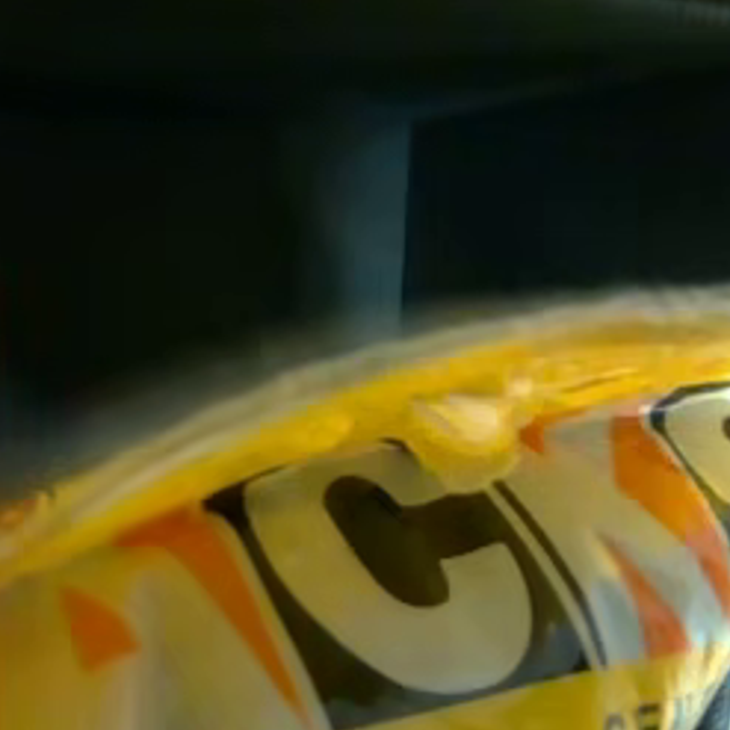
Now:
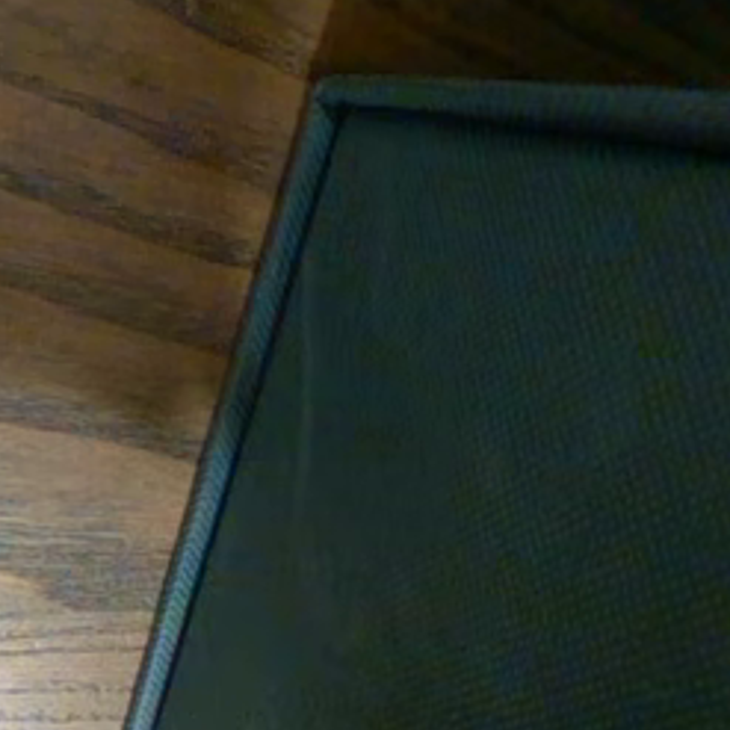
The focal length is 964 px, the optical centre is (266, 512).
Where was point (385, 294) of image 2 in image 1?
out of view
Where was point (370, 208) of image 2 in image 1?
out of view
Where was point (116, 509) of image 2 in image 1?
out of view
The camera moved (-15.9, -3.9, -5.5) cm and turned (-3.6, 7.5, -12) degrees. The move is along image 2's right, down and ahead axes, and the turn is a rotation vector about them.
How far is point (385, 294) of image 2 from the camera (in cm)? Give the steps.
Match in image 1: out of view, so can't triangulate
Depth ≈ 9.9 cm
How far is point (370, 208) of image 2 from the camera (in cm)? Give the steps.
Match in image 1: out of view, so can't triangulate
Depth ≈ 10.3 cm
